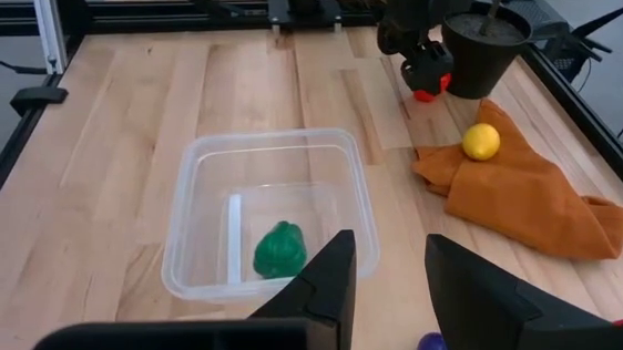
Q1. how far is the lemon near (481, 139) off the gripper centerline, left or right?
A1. Right 0.142 metres.

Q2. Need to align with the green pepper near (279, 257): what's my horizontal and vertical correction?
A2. Left 0.073 metres, then down 0.108 metres.

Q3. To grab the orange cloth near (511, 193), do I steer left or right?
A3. Right.

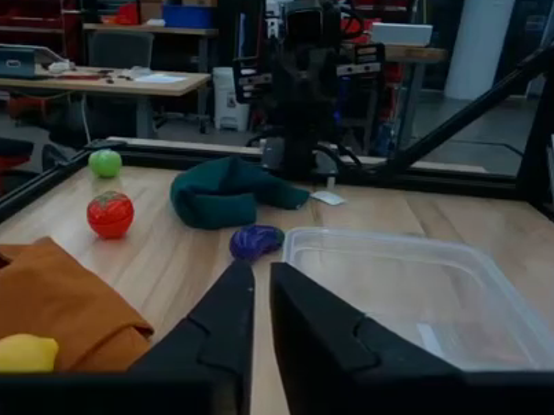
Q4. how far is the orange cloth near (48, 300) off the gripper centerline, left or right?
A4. Left 0.146 metres.

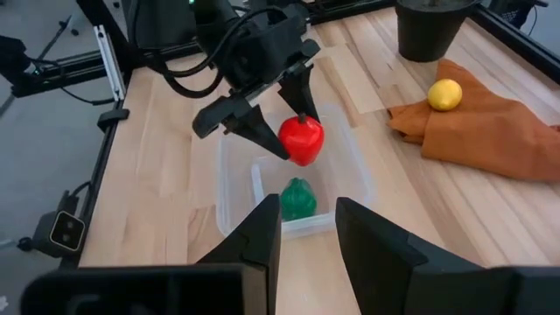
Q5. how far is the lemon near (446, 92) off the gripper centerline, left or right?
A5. Right 0.227 metres.

